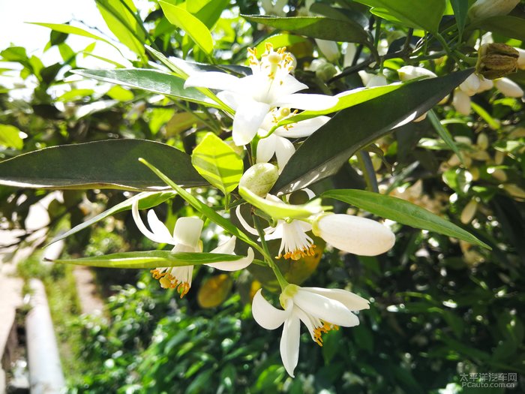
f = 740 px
(1) How far does the camera sit from the green leaf at (361, 129) (inches)?
Solution: 8.6
(2) How far does the camera sit from the white flower at (261, 91) (inches)?
Solution: 8.7
(3) How far does the camera sit from the green stem at (268, 255) (inches)?
Solution: 8.4
(4) How far does the camera sit from the point at (125, 28) (inches)?
Solution: 11.6
(5) How far does the camera sit from the point at (430, 3) (inches)?
Solution: 9.1
(6) How far does the camera sit from the point at (178, 82) (inches)?
Solution: 8.9
